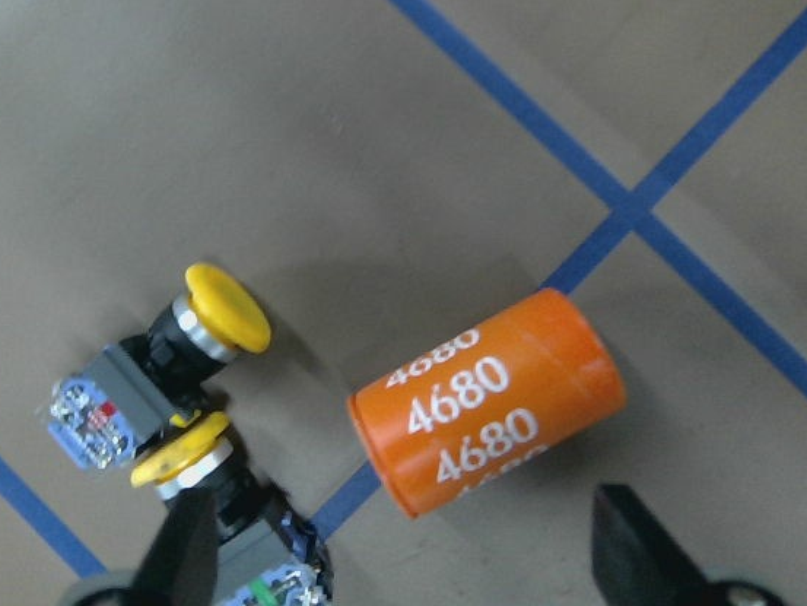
**Question:** Numbering the items starting from the image's right edge, which gets number 1, the orange cylinder at pixel (529, 378) or the yellow cap at pixel (224, 305)?
A) the yellow cap B) the orange cylinder
**Answer:** B

**Question:** For a viewer looking at a mirror reflection of this photo, which item sits on the right-hand side, the orange cylinder at pixel (529, 378) or the yellow cap at pixel (224, 305)?
A) the yellow cap B) the orange cylinder
**Answer:** A

